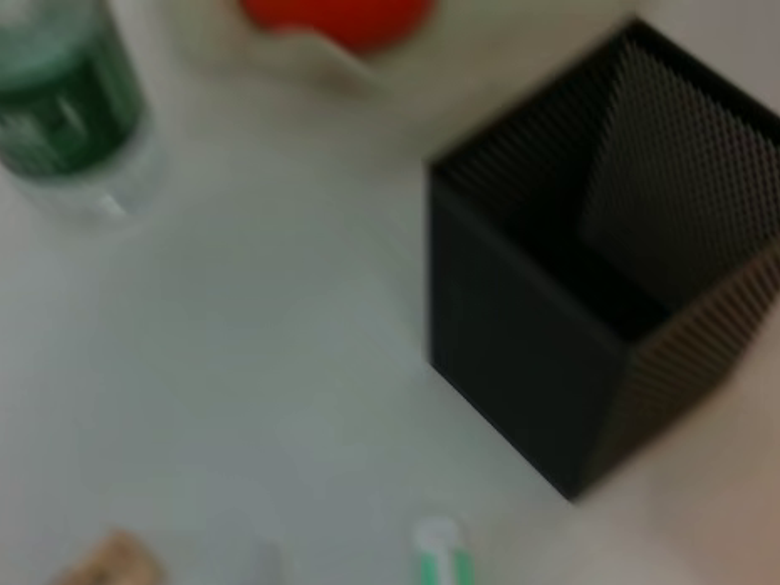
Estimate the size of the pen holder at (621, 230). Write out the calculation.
Actual size ≈ 12.4 cm
Edge pixels: (459, 392), (749, 98)
Size in the image = √((749 - 459)² + (392 - 98)²) = 413 px
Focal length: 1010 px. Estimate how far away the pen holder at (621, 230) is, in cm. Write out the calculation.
Distance = focal length × actual size / size in the image = 1010 × 12.4 / 413 = 30.3 cm
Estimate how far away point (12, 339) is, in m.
0.37
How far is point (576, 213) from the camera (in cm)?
33.1
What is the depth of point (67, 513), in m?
0.34
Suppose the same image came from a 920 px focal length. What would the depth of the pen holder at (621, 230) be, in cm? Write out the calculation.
Distance = focal length × actual size / size in the image = 920 × 12.4 / 413 = 27.6 cm
